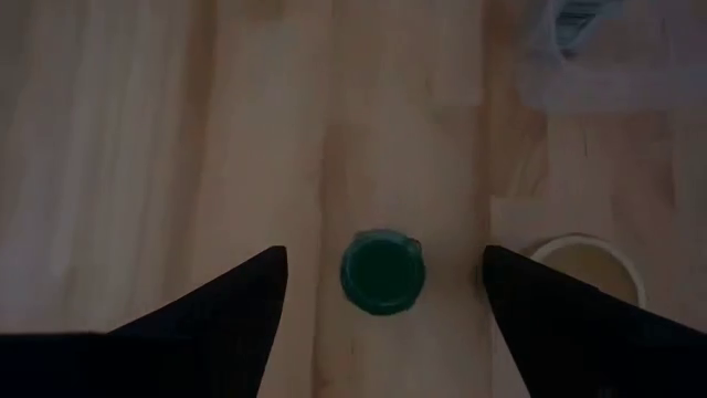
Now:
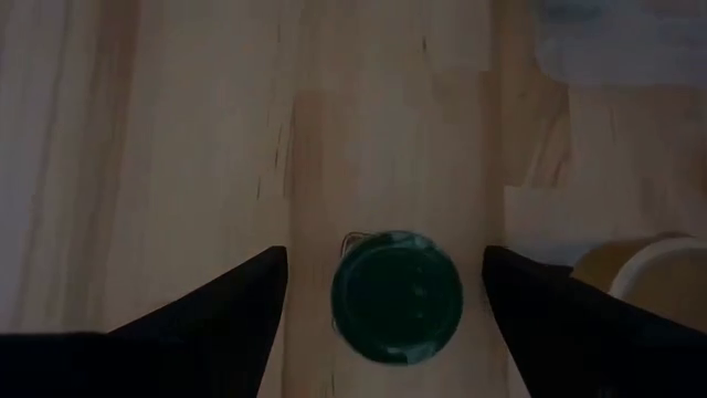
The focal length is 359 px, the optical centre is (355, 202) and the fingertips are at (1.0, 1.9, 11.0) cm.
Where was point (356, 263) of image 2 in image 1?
[353, 253]
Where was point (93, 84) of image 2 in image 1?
[181, 124]
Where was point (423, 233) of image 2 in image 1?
[416, 233]
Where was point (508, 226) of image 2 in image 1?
[494, 228]
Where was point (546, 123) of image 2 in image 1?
[528, 144]
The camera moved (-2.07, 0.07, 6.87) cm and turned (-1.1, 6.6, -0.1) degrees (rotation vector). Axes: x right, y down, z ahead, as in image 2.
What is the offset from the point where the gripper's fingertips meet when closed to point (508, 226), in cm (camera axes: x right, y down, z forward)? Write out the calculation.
In image 1: (494, 228)
Lens distortion: small
With the camera's turn undone = (494, 228) rotated by (1.1, -6.6, 0.1) degrees = (448, 220)
Disparity in x = 448 - 508 = -60 px
Pixels from centre = 448 - 355 = 93 px
Depth = (focal length · move right - pixels from centre · move ahead) / disparity = (359 · (-2.07) - 93 · 6.87) / (-60) = (-743.13 - 638.91) / (-60) = -1382.04 / (-60) = 23.0 cm
Right of the camera = (x - centre x) · depth / focal length = (508 - 355) · 23.0 / 359 = 9.8 cm
Down from the camera = (y - centre y) · depth / focal length = (226 - 202) · 23.0 / 359 = 1.5 cm
From the fingertips = (right, down, depth) - fingertips = (9.8, 1.5, 23.0) - (1.0, 1.9, 11.0) = (8.8, -0.4, 12.0) cm
Is that point where the fingertips would close? no
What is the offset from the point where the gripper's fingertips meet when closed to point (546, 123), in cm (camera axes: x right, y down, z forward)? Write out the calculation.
In image 1: (528, 144)
Lens distortion: small
With the camera's turn undone = (528, 144) rotated by (1.1, -6.6, 0.1) degrees = (480, 140)
Disparity in x = 480 - 546 = -66 px
Pixels from centre = 480 - 355 = 125 px
Depth = (focal length · move right - pixels from centre · move ahead) / disparity = (359 · (-2.07) - 125 · 6.87) / (-66) = (-743.13 - 858.75) / (-66) = -1601.88 / (-66) = 24.3 cm
Right of the camera = (x - centre x) · depth / focal length = (546 - 355) · 24.3 / 359 = 12.9 cm
Down from the camera = (y - centre y) · depth / focal length = (123 - 202) · 24.3 / 359 = -5.3 cm
From the fingertips = (right, down, depth) - fingertips = (12.9, -5.3, 24.3) - (1.0, 1.9, 11.0) = (11.9, -7.2, 13.3) cm
Is that point where the fingertips would close? no
